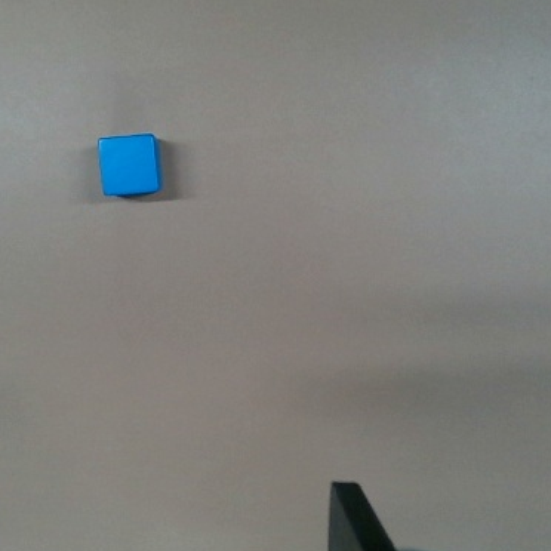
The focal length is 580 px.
(1) Shift the hand to face the blue cube @ (131,166): how much over and up or down? Roughly is fine.
Solution: left by 5 centimetres, up by 12 centimetres
(2) Could you estimate how far the blue cube @ (131,166) is from the camera? Roughly is fine.
Solution: 49 centimetres
